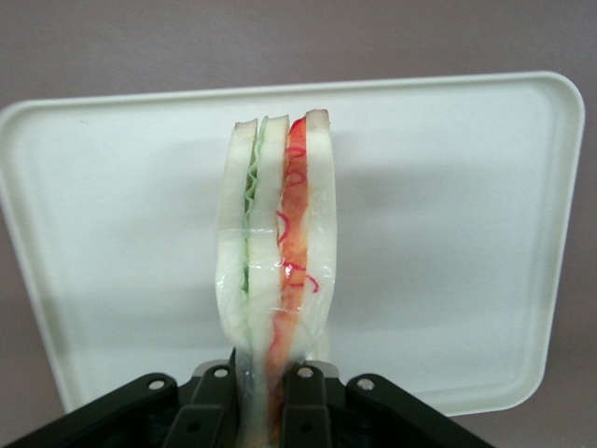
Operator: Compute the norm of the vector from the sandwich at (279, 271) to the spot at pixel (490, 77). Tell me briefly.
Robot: 20.0 cm
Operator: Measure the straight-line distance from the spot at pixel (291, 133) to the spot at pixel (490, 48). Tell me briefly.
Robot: Best guess: 15.7 cm.
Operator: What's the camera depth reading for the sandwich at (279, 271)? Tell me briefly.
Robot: About 13.8 cm from the camera.
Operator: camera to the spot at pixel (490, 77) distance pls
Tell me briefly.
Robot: 23.5 cm, roughly.
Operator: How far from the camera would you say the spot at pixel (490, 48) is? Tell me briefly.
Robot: I'd estimate 23.2 cm.
